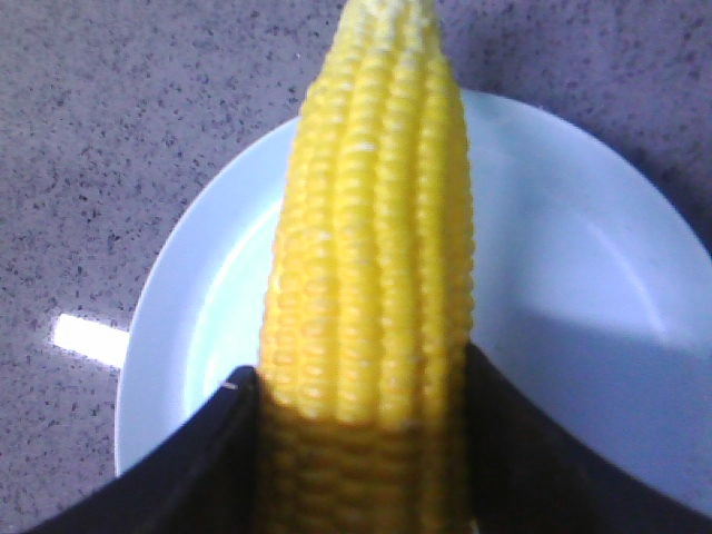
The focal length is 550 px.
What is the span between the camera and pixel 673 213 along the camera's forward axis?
0.122m

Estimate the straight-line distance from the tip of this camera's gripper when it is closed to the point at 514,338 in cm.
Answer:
5.4

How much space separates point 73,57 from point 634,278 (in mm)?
283

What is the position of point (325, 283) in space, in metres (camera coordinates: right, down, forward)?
(-0.005, 0.006, 0.104)

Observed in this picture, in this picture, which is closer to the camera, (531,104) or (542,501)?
(542,501)

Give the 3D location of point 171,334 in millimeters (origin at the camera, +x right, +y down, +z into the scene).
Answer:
(-65, 29, 199)

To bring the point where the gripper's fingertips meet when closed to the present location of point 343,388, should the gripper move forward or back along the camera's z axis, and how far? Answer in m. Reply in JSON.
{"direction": "back", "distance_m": 0.020}

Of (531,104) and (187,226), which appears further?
(187,226)

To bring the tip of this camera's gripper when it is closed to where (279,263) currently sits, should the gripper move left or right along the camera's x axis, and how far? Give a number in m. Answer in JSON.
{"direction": "left", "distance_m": 0.018}

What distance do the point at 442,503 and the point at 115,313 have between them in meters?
0.180

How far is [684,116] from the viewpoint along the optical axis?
0.475 feet

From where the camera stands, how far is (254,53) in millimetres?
225

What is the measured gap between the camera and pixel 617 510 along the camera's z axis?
63 millimetres

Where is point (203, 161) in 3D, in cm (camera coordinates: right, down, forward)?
(-6.2, -3.8, 22.6)

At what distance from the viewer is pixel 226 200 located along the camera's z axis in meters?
0.192

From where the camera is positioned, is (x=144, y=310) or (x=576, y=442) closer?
(x=576, y=442)

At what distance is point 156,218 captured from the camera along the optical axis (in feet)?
0.763

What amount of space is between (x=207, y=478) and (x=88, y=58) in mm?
266

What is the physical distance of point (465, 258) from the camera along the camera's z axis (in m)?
0.115

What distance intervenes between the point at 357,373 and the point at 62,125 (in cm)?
24.8

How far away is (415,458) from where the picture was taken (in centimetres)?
9.5

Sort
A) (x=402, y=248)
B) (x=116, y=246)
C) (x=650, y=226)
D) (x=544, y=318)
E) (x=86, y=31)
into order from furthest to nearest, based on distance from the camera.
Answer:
(x=86, y=31) → (x=116, y=246) → (x=544, y=318) → (x=650, y=226) → (x=402, y=248)

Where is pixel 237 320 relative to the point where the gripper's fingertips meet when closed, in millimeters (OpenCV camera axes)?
(-44, -8, 80)

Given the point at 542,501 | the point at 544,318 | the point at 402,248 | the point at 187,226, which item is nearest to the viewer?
the point at 542,501

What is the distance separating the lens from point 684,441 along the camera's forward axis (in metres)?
0.122

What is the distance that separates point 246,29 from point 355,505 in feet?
0.651

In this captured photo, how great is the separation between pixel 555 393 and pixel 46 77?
0.293 m
